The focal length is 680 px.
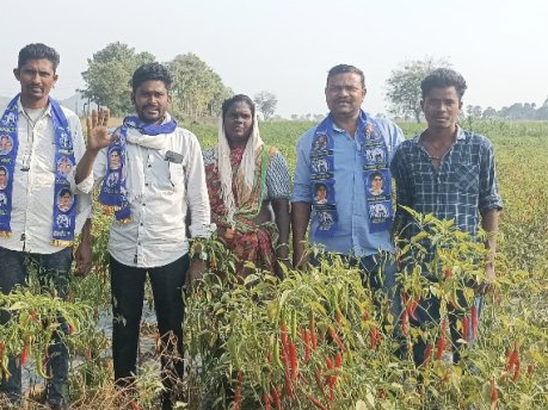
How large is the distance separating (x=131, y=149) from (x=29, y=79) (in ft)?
1.64

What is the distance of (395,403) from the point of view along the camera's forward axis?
211 cm

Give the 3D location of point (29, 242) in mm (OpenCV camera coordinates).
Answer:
(-989, 153, 2671)

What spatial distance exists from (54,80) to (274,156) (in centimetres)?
101

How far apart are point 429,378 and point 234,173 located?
1.22 meters

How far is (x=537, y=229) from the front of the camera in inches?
243

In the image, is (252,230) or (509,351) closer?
(509,351)

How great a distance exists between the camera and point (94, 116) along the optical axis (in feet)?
8.64

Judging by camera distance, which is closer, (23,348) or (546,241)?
(23,348)

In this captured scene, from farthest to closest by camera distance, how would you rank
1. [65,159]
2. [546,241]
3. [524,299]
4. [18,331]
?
[546,241], [524,299], [65,159], [18,331]

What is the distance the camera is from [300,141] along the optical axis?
3.07 metres

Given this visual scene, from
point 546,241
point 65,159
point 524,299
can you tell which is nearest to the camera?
point 65,159

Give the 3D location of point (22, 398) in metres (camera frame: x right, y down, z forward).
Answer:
(-0.98, 0.76, 2.56)

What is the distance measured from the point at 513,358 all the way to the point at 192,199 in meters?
1.34

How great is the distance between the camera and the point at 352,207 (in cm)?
297

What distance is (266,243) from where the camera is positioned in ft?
9.98

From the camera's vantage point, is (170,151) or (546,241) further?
(546,241)

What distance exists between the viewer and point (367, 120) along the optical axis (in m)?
3.06

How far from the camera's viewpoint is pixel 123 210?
273 centimetres

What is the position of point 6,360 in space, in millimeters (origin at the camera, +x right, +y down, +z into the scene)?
(-812, 476, 2001)

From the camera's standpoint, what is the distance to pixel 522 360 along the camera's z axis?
266cm

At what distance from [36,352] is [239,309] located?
700mm

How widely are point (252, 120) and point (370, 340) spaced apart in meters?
1.12
